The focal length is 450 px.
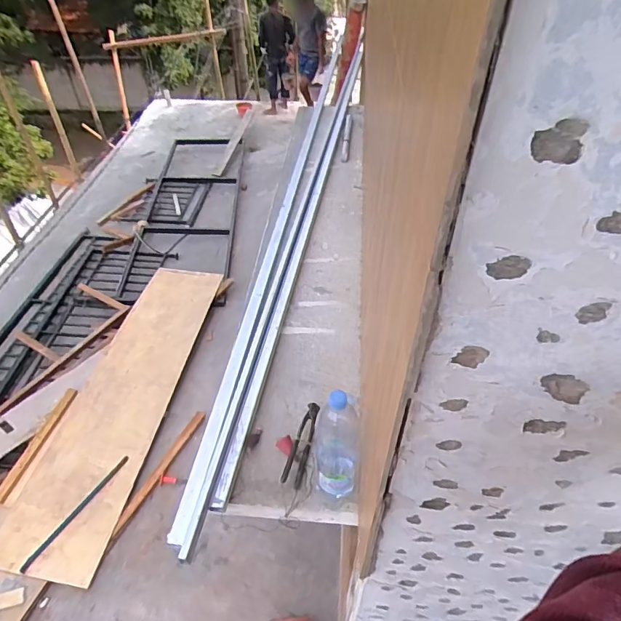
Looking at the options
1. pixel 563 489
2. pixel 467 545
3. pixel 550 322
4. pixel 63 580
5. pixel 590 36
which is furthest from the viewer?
pixel 63 580

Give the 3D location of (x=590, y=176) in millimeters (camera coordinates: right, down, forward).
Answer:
(172, -82, 277)

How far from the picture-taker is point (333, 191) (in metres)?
1.95

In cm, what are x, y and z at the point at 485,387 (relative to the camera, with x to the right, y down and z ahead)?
(16.7, 7.4, 43.1)

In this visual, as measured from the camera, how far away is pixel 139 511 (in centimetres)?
256.8

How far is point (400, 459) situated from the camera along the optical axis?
1.755 ft

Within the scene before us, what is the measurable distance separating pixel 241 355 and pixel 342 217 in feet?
2.53

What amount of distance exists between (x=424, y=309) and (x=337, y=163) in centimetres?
188.3

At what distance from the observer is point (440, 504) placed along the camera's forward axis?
0.61 metres

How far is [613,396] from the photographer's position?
421mm

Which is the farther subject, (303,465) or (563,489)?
(303,465)

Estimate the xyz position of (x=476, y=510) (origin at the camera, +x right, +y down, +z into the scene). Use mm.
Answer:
(227, 274, 618)

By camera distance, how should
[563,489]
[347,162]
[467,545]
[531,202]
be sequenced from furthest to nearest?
[347,162], [467,545], [563,489], [531,202]

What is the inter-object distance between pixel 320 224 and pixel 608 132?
1535 millimetres

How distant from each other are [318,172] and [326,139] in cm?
34.0

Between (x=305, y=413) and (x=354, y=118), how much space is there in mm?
1837

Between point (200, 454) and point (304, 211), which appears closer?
point (200, 454)

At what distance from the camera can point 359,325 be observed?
53.69 inches

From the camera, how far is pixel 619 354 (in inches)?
15.03

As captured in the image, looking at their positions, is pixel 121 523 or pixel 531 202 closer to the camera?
pixel 531 202

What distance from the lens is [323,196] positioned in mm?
1925

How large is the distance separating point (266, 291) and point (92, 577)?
1.96 m

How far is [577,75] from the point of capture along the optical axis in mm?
239
